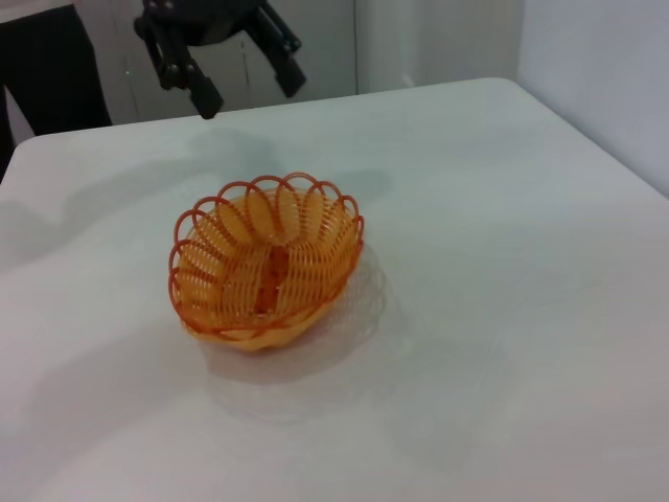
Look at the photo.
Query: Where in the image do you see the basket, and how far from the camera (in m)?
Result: (x=267, y=263), 0.497 m
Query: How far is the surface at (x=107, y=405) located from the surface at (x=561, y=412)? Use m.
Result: They're about 0.282 m apart.
